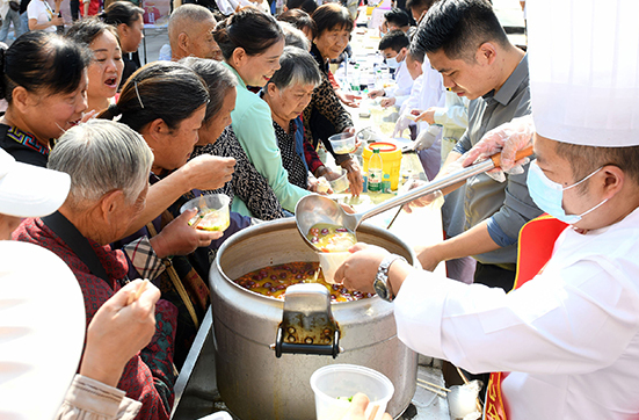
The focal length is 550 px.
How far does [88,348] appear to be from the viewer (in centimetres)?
116

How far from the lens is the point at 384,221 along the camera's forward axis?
327cm

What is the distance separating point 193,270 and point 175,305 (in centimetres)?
17

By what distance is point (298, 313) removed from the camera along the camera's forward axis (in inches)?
58.2

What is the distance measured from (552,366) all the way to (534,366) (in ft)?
0.12

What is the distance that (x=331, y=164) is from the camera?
4.69 metres

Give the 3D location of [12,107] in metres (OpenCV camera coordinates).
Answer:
(-1.34, -0.45, 2.28)

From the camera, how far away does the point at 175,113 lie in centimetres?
205

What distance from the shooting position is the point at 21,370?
65 centimetres

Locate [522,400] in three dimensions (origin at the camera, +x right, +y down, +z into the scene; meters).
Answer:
(0.53, 0.50, 1.50)

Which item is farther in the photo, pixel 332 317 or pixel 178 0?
pixel 178 0

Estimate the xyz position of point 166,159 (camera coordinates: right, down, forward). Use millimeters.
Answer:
(-613, -202, 2147)

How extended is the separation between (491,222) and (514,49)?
0.85 metres

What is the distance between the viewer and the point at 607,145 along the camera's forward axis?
126cm

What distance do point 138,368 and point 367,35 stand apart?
10.7m

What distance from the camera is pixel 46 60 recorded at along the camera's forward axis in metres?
2.27

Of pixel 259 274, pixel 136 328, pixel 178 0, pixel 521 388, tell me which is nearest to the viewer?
pixel 136 328

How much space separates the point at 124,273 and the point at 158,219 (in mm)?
507

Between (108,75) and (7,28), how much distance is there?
407 inches

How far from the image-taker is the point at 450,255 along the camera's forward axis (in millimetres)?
2264

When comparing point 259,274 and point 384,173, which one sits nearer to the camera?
point 259,274

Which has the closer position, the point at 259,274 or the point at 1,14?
the point at 259,274

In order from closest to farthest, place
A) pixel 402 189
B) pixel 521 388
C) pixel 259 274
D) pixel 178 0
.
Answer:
pixel 521 388, pixel 259 274, pixel 402 189, pixel 178 0
